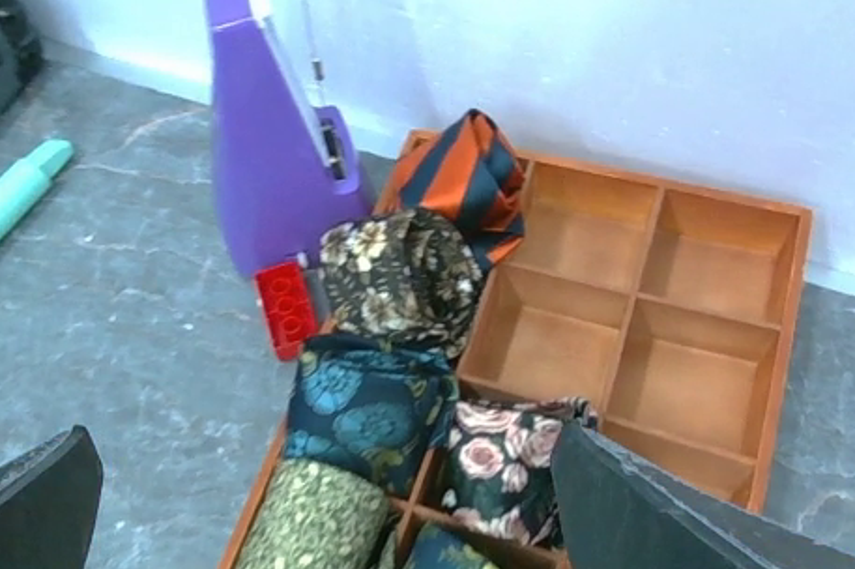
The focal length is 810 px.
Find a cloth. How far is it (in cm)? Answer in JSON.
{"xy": [405, 277], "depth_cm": 45.5}
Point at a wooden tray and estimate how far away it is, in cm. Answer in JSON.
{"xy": [637, 315], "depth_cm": 49.9}
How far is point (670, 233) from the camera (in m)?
0.540
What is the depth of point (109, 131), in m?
0.676
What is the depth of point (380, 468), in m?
0.443
